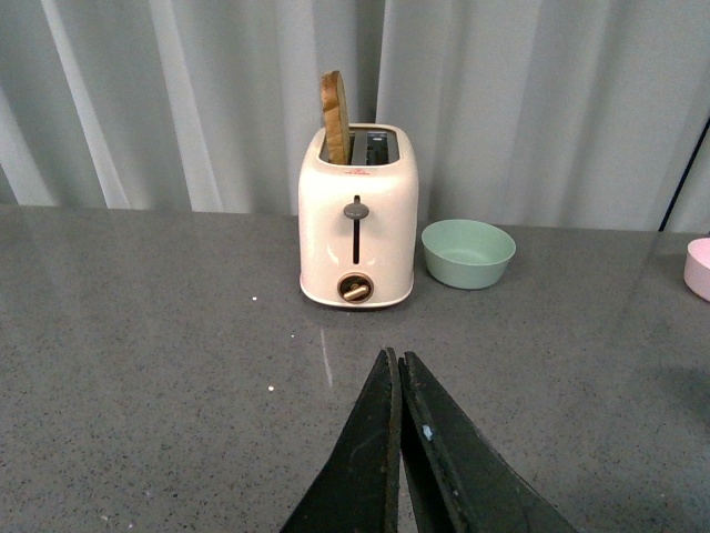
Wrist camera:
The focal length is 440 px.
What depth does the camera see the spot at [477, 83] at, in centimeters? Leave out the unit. 60.2
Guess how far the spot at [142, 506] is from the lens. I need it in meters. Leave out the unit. 0.316
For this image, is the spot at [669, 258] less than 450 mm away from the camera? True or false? false
